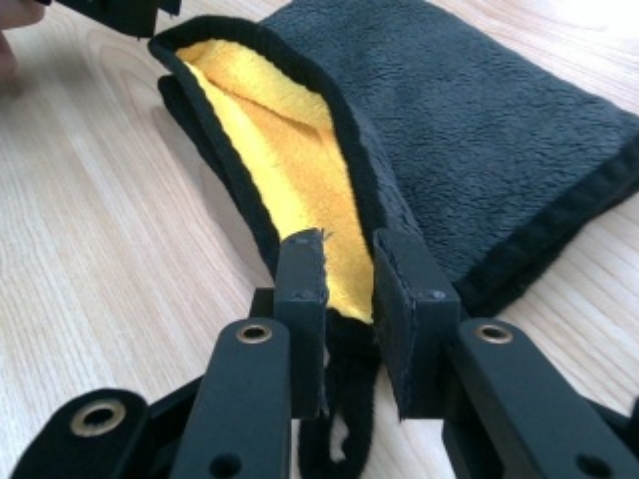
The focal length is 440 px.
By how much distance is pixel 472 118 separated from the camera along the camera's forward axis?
165 mm

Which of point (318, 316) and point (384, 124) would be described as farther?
point (384, 124)

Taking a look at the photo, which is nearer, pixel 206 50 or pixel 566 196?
pixel 566 196

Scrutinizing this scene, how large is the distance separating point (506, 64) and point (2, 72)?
0.266 metres

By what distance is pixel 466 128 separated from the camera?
0.163m

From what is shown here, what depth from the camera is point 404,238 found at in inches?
3.70

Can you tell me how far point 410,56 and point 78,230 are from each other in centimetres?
16.5

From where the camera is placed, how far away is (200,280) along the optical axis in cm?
16.6

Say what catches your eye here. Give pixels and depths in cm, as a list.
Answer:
- dark grey fleece pouch (490, 110): 16.5 cm

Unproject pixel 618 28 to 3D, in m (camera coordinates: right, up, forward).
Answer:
(0.164, 0.116, 0.239)

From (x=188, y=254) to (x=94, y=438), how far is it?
0.126 meters

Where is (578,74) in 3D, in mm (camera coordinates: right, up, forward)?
(130, 83, 219)

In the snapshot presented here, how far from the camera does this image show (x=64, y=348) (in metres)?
0.154

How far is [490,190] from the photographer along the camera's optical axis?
148 mm

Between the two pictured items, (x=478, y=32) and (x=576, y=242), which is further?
(x=478, y=32)

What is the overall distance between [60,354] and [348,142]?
12.7 centimetres

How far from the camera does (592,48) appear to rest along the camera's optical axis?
23.0 centimetres

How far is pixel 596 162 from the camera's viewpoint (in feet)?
0.465
